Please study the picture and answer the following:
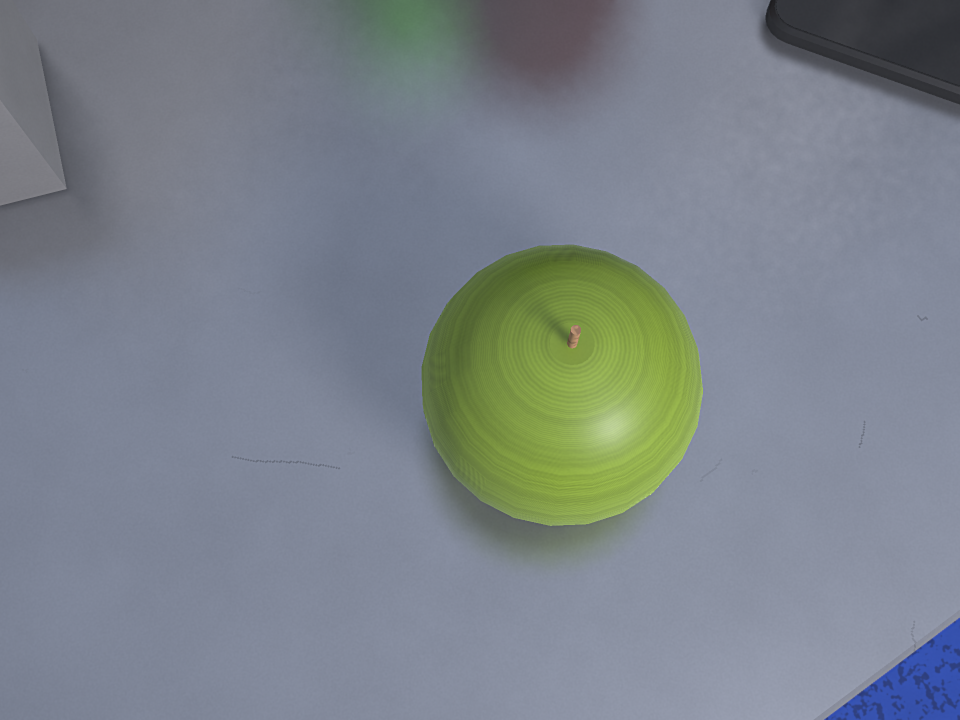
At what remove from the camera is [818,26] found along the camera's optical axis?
14.96 inches

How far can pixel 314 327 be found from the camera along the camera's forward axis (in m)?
0.35

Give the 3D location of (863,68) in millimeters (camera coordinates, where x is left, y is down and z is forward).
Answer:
(-130, -99, 382)

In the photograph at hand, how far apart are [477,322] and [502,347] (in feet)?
0.04

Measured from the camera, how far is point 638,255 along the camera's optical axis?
1.189ft

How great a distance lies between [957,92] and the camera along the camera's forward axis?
374 mm

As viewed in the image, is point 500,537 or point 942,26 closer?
point 500,537

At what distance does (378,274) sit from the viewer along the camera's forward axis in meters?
0.36

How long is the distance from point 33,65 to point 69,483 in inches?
5.44

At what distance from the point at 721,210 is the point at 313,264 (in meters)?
0.13

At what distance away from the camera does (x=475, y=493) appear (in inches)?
11.94

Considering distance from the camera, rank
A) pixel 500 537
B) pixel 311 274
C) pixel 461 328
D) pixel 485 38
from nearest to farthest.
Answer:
pixel 461 328 < pixel 500 537 < pixel 311 274 < pixel 485 38

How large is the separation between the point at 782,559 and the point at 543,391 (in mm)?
107

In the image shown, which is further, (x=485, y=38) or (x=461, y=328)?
(x=485, y=38)

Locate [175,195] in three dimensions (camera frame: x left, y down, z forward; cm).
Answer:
(9.9, -5.4, 36.7)

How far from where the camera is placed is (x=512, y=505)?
0.964 ft

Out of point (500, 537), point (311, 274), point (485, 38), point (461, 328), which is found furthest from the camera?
point (485, 38)

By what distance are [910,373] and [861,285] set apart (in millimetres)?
32

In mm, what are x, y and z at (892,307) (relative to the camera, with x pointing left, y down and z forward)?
(-131, -17, 358)

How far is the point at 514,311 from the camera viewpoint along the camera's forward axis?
283 millimetres

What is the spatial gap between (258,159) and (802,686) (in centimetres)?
23.5

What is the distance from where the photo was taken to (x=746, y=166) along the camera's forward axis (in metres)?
0.37
